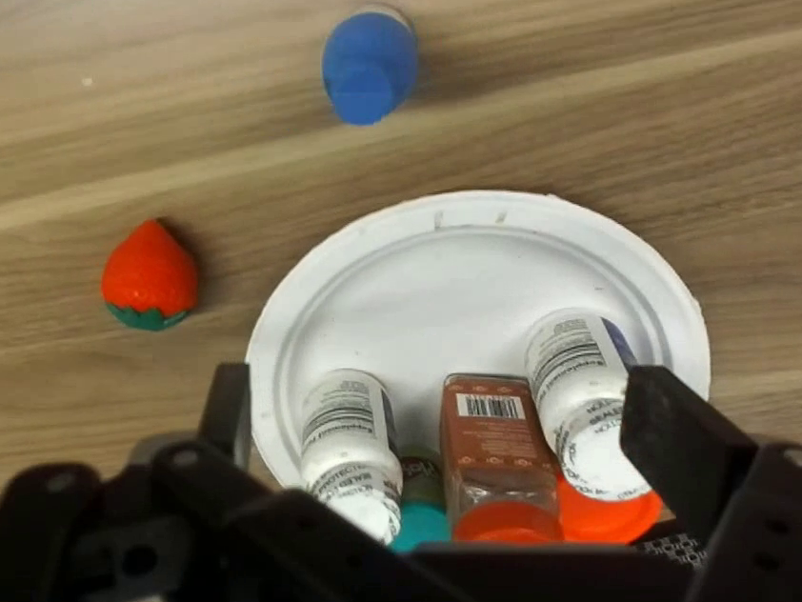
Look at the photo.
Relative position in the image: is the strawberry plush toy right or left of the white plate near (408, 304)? left
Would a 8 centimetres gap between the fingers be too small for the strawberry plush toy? no
